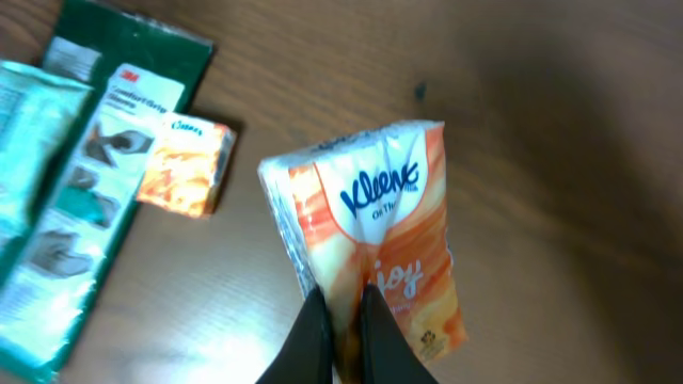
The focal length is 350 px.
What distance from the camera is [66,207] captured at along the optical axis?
0.272 meters

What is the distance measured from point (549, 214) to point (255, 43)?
0.289 metres

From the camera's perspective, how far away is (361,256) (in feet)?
0.282

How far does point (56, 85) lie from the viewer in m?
0.276

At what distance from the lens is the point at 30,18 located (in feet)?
1.023

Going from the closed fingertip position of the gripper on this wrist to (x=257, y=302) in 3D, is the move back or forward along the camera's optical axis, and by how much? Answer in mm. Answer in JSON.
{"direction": "forward", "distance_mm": 184}

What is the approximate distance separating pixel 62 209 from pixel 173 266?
0.097m

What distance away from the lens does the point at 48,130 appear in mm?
267

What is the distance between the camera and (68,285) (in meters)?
0.266

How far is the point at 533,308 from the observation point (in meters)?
0.273

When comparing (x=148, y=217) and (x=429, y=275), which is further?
(x=148, y=217)

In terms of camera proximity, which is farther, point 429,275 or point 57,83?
point 57,83

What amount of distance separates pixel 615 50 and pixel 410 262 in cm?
32.8

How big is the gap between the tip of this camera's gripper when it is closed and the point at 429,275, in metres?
0.032

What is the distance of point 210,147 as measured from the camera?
0.263 metres

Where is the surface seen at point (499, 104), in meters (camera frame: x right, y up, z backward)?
(0.138, 0.074, -0.294)

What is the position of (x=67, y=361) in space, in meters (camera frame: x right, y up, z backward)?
(-0.218, -0.137, -0.276)

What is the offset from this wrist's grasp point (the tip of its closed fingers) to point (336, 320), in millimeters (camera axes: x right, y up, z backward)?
(0, 4, 11)

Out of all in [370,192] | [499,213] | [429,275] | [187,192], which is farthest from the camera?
[499,213]

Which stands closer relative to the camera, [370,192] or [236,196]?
[370,192]

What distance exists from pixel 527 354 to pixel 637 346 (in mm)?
85

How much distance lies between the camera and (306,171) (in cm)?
7.7

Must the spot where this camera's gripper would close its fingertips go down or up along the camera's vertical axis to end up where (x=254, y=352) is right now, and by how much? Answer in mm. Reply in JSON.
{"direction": "down", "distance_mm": 94}

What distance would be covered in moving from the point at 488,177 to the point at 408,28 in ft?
0.484

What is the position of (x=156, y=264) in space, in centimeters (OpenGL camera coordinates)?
(-15.0, -6.0, -28.4)

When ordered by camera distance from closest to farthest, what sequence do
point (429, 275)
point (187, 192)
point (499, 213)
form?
point (429, 275)
point (187, 192)
point (499, 213)

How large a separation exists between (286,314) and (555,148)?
0.261 meters
